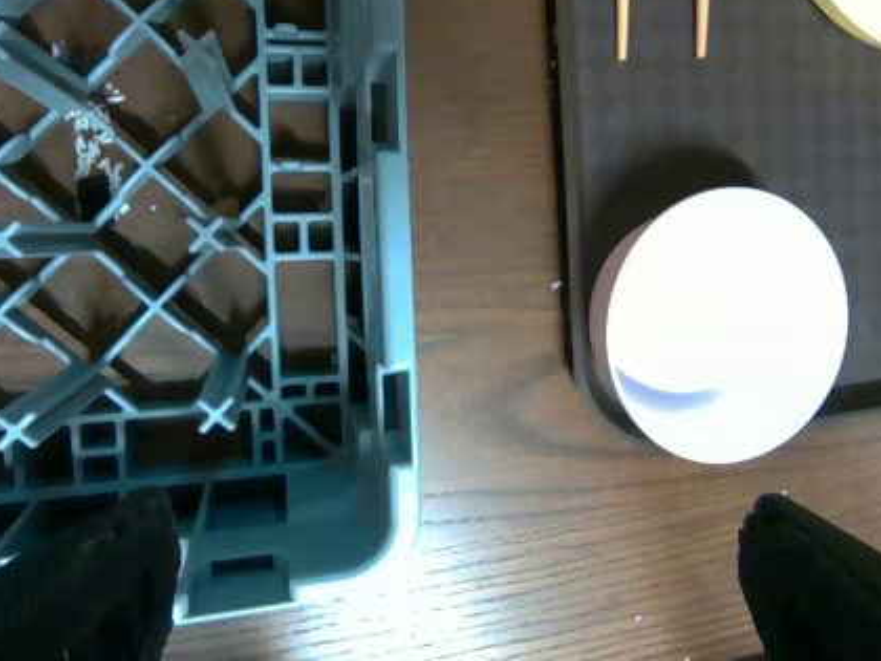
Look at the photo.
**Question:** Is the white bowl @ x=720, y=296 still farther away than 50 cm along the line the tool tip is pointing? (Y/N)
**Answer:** N

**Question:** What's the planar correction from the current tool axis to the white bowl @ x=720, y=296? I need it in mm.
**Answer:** Right 127 mm / down 81 mm

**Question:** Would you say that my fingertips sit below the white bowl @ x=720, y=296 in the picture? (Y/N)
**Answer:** Y

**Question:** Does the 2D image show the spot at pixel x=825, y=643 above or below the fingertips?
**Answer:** Below

